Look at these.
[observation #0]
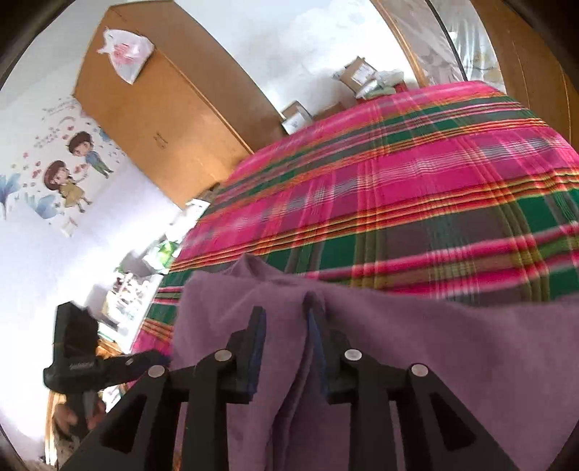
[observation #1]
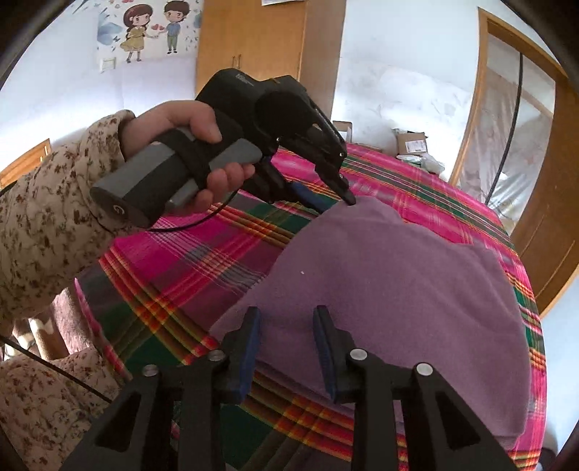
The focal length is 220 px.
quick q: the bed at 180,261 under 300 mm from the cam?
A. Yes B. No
A. Yes
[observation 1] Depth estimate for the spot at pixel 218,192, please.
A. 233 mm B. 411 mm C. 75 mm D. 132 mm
D. 132 mm
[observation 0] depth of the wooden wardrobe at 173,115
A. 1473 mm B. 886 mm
B. 886 mm
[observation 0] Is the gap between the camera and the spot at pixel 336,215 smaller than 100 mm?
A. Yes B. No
B. No
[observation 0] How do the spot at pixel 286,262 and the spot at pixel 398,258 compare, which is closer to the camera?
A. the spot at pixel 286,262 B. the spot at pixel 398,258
B. the spot at pixel 398,258
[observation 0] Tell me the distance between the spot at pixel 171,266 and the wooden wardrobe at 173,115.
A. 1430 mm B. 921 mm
B. 921 mm
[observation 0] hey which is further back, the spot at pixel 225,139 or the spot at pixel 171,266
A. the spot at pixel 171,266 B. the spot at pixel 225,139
B. the spot at pixel 225,139
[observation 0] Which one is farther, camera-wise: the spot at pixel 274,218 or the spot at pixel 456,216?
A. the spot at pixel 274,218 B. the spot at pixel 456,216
A. the spot at pixel 274,218
